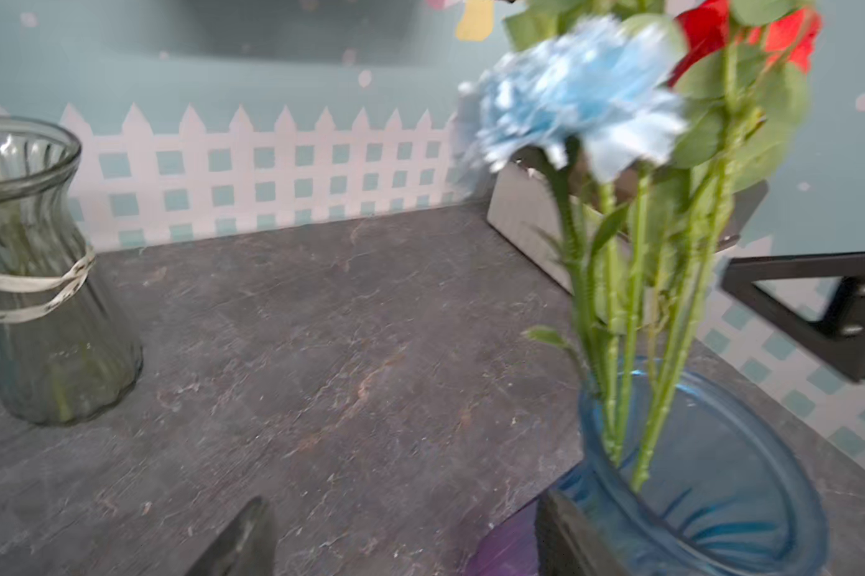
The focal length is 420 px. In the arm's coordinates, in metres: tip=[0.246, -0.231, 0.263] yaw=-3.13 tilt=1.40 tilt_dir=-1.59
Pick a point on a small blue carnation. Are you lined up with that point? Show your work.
Small blue carnation: at (575, 91)
Spot straight below the gripper: below the picture
Error right in the picture: about 0.035 m
Error up in the picture: about 0.076 m
Picture right, in the arm's axes = (cos(yaw), sin(yaw)) = (cos(-3.13), sin(-3.13)) = (-1.000, -0.012)
Picture up, in the arm's axes = (-sin(yaw), cos(yaw)) = (0.012, -1.000)
Move = error right * picture right + error up * picture up = 0.035 * (-1.000, -0.012) + 0.076 * (0.012, -1.000) = (-0.034, -0.076) m
New position = tip + move = (0.246, -0.231) + (-0.034, -0.076) = (0.212, -0.307) m
Length of the move = sqrt((-0.034)^2 + (-0.076)^2) = 0.083 m
Lined up (within 0.02 m)? 0.083 >= 0.02, so no
